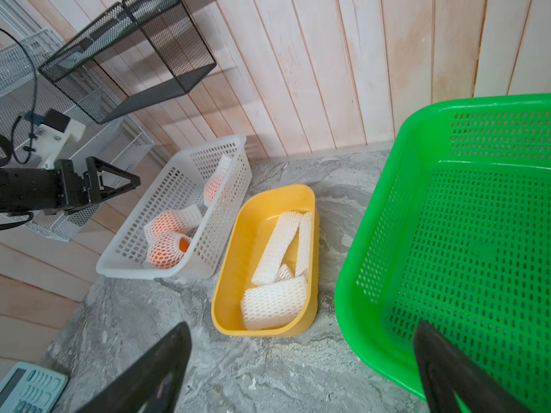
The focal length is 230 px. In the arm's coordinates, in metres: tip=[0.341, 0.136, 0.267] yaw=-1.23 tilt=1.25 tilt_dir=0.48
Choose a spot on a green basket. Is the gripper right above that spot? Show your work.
Green basket: pixel (500, 245)
Going straight down, the gripper lands at: (391, 401)
Offset right in the image ≈ 0.179 m
Offset up in the image ≈ 0.146 m
Image right, in the arm's axes = (cos(yaw), sin(yaw)) = (cos(-1.23), sin(-1.23)) = (0.334, -0.942)
Image up, in the arm's axes = (-sin(yaw), cos(yaw)) = (0.942, 0.334)
Move = offset right × image right + offset up × image up = 0.179 × (0.334, -0.942) + 0.146 × (0.942, 0.334) = (0.197, -0.120) m
Goal = tip + move = (0.341, 0.136) + (0.197, -0.120) = (0.538, 0.016) m
Length of the move = √(0.197² + (-0.120)²) = 0.231 m
Lined up (within 0.02 m)? 0.231 ≥ 0.02, so no
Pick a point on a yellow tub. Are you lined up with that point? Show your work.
Yellow tub: pixel (261, 210)
Going straight down, the gripper lands at: (391, 401)
Offset right in the image ≈ -0.186 m
Offset up in the image ≈ 0.296 m
Image right, in the arm's axes = (cos(yaw), sin(yaw)) = (cos(-1.23), sin(-1.23)) = (0.334, -0.942)
Image up, in the arm's axes = (-sin(yaw), cos(yaw)) = (0.942, 0.334)
Move = offset right × image right + offset up × image up = -0.186 × (0.334, -0.942) + 0.296 × (0.942, 0.334) = (0.217, 0.274) m
Goal = tip + move = (0.341, 0.136) + (0.217, 0.274) = (0.558, 0.410) m
Length of the move = √(0.217² + 0.274²) = 0.350 m
Lined up (within 0.02 m)? 0.350 ≥ 0.02, so no
